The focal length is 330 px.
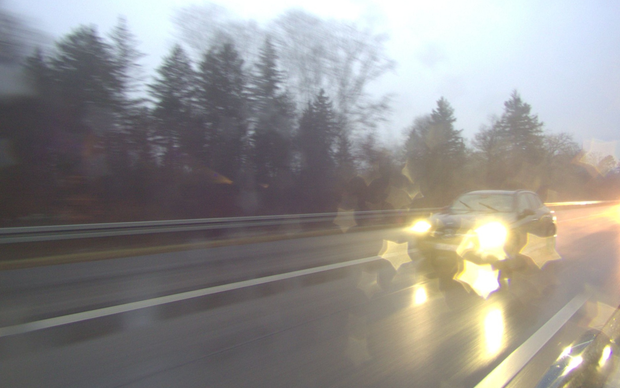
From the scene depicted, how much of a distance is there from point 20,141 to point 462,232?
69.9 feet

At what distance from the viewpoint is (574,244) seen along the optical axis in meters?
9.67

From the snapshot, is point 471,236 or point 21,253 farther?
point 21,253

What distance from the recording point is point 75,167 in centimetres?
2760

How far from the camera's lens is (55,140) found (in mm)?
18901

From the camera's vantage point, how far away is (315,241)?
32.9 feet

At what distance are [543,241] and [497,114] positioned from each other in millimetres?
61991

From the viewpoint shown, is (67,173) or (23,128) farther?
(67,173)

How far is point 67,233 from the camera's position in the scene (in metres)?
7.32

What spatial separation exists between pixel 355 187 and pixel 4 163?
1985 cm

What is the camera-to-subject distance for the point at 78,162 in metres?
27.9

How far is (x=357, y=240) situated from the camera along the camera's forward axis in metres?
10.8

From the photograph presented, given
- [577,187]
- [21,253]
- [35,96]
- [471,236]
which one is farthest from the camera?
[577,187]

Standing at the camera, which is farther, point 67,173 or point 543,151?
point 543,151

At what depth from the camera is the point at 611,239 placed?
11.0 m

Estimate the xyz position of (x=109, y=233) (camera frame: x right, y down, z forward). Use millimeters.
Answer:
(-4819, 907, 7864)

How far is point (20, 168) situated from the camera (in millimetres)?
18596

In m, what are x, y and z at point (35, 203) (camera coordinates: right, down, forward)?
(-15.23, 0.51, 18.17)

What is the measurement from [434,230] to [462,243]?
25.4 inches

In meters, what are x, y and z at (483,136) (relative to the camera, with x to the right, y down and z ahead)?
(31.14, -9.95, 59.02)

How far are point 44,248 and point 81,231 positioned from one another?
4165mm

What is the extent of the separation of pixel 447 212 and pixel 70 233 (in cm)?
831

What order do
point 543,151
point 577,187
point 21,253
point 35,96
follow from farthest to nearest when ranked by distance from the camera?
point 543,151
point 577,187
point 35,96
point 21,253
